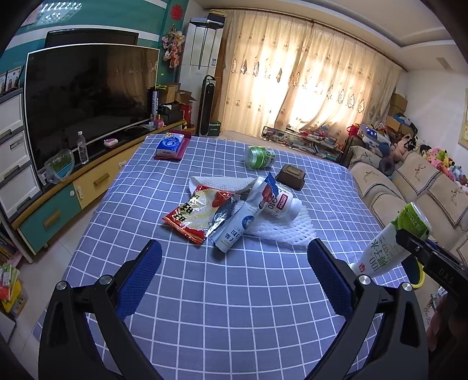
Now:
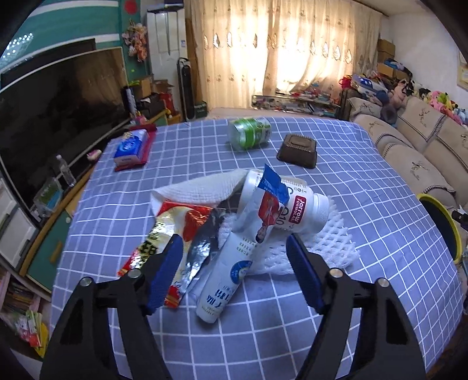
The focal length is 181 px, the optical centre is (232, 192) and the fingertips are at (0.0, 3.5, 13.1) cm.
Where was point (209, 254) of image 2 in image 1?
[225, 219]
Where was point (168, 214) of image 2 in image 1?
[202, 192]
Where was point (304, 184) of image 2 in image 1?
[288, 190]
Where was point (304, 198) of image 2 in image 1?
[287, 196]
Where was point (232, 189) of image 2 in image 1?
[246, 185]
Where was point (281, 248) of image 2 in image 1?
[269, 223]
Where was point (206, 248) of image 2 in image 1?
[223, 216]
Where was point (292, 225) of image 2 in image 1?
[278, 210]
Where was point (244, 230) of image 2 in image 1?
[253, 201]
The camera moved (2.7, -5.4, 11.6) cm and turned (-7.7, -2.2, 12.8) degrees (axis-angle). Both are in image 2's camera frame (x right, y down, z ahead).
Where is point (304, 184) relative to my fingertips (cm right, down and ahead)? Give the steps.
In image 1: (288, 190)
Lens distortion: small
Corrected for the turn = (288, 190) rotated by (7.7, 2.2, -12.8) degrees = (292, 152)
Parallax in y = 152 - 184 = -32 px
Pixels from centre = 152 - 192 = -40 px
Depth = (focal length * move down - pixels from centre * move ahead) / parallax = (181 * (-5.4) - (-40) * 11.6) / (-32) = (-977.4 - (-464)) / (-32) = -513.4 / (-32) = 16.0 cm
Right of the camera ~ 6.7 cm
Down from the camera ~ -0.8 cm
Offset = (right, down, depth) - fingertips = (6.7, -0.8, 16.0) - (0.0, 3.5, 13.1) = (6.7, -4.3, 2.9) cm
Between the fingers? no
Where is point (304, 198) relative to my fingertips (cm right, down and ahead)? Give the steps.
In image 1: (287, 196)
Lens distortion: small
Corrected for the turn = (287, 196) rotated by (7.7, 2.2, -12.8) degrees = (292, 158)
Parallax in y = 158 - 198 = -40 px
Pixels from centre = 158 - 192 = -34 px
Depth = (focal length * move down - pixels from centre * move ahead) / parallax = (181 * (-5.4) - (-34) * 11.6) / (-40) = (-977.4 - (-394.4)) / (-40) = -583 / (-40) = 14.6 cm
Right of the camera ~ 6.1 cm
Down from the camera ~ 0.5 cm
Offset = (right, down, depth) - fingertips = (6.1, 0.5, 14.6) - (0.0, 3.5, 13.1) = (6.1, -3.0, 1.5) cm
Between the fingers? no
